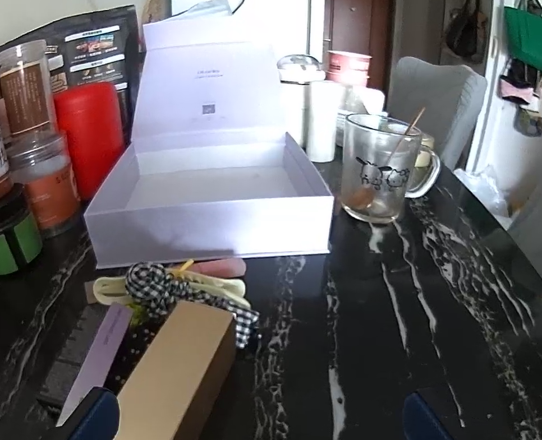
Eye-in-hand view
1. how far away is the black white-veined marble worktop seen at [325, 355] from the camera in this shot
Approx. 8.5 in.
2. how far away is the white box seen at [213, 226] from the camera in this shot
Approx. 11.5 in.
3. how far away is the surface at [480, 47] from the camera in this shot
Approx. 65.9 in.
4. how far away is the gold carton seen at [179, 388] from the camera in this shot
Approx. 5.7 in.
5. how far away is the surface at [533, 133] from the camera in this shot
Approx. 64.5 in.
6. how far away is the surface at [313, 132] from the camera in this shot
Approx. 20.5 in.
